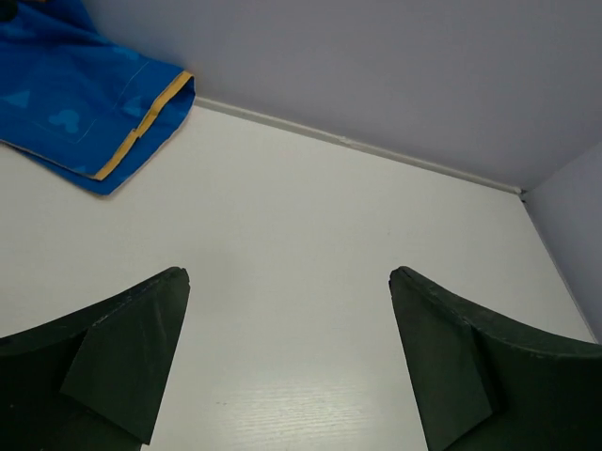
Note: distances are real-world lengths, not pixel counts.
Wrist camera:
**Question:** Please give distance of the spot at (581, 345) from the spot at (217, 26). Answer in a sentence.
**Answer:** The direct distance between the spot at (581, 345) and the spot at (217, 26) works out to 59.7 centimeters.

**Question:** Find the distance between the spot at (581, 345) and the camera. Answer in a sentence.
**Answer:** The spot at (581, 345) appears at a camera distance of 7.0 centimeters.

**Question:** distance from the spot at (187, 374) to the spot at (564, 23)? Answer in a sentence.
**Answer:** From the spot at (187, 374) to the spot at (564, 23) it is 74.6 centimeters.

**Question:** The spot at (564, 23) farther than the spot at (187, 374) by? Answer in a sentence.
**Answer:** The spot at (564, 23) is more remote from the camera than the spot at (187, 374) by 19.9 centimeters.

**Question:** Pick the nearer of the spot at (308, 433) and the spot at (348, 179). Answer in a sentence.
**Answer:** Between the spot at (308, 433) and the spot at (348, 179), the one closer to the camera is the spot at (308, 433).

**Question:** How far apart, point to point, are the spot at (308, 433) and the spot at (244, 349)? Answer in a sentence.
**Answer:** The actual distance between the spot at (308, 433) and the spot at (244, 349) is close to 11.4 centimeters.

